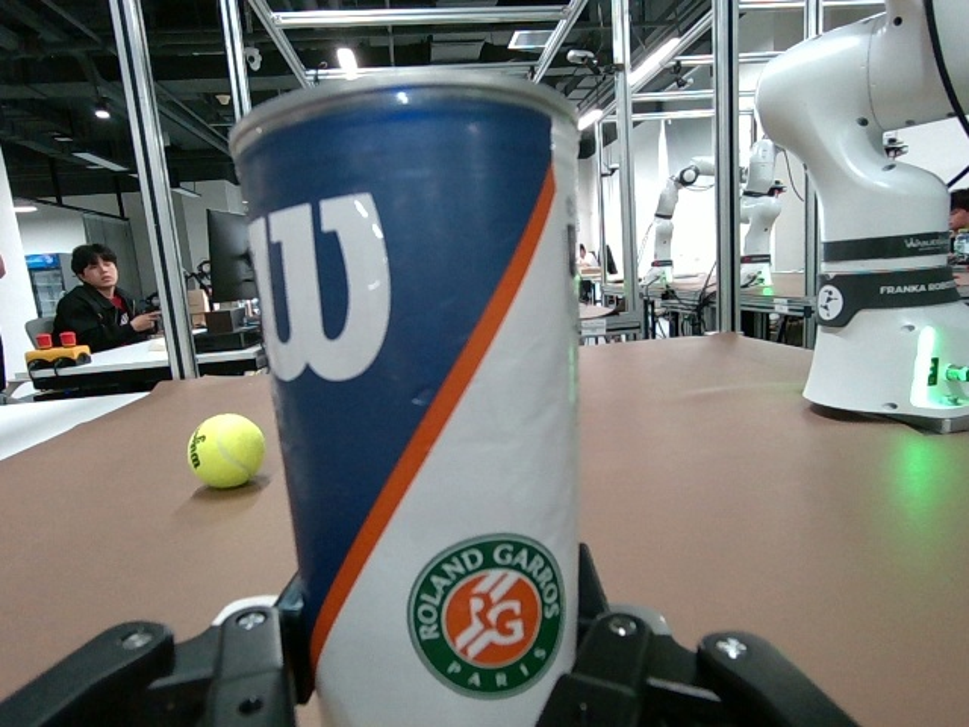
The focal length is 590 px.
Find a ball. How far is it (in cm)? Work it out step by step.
Pixel: (227, 446)
Endpoints: (199, 477), (253, 423)
Size in the image = √((253 − 199)² + (477 − 423)²) = 76 px
Real size ≈ 6.7 cm
Depth = focal length × real size ÷ size in the image = 590 × 6.7 ÷ 76 = 52.0 cm
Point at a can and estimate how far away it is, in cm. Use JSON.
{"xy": [409, 193], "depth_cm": 9.5}
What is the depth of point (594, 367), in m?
1.013
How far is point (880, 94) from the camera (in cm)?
54.7
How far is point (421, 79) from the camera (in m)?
0.093
